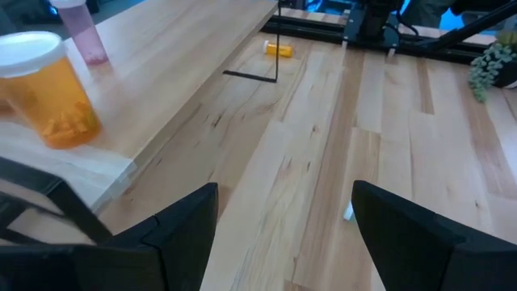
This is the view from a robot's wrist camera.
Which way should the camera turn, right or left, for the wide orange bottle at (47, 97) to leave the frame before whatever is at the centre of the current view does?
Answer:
right
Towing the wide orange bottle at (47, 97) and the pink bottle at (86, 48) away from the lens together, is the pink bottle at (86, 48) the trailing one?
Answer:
no
